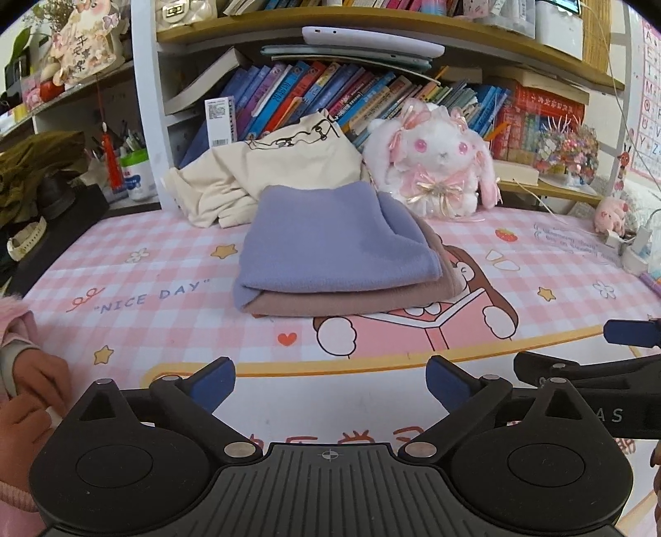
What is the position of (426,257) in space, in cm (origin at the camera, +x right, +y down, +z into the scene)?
(7.9, -2.3, 24.7)

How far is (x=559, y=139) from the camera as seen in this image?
45.0 centimetres

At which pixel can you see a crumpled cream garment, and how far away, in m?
(280, 165), 0.455 m

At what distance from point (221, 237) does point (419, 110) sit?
12.87 inches

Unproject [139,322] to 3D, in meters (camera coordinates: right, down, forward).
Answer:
(-0.199, 0.038, 0.275)

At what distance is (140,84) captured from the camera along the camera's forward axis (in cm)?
35.5

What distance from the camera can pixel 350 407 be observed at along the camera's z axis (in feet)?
0.687

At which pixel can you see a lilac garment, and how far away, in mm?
[331,240], 296 mm

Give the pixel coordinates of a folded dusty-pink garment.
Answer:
[364, 300]

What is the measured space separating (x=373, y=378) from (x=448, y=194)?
314 mm

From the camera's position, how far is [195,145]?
0.511m

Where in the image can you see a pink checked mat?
(144,289)

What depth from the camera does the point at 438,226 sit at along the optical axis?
1.394 feet

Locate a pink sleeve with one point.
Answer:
[16,321]

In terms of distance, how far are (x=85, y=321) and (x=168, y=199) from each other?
29.2 cm

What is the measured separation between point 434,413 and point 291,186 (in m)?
0.375

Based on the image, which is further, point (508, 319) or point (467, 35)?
point (467, 35)

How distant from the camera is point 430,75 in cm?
46.1

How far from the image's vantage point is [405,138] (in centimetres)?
38.7

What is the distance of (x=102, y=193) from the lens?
20.22 inches

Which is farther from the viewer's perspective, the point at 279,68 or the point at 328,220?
the point at 279,68
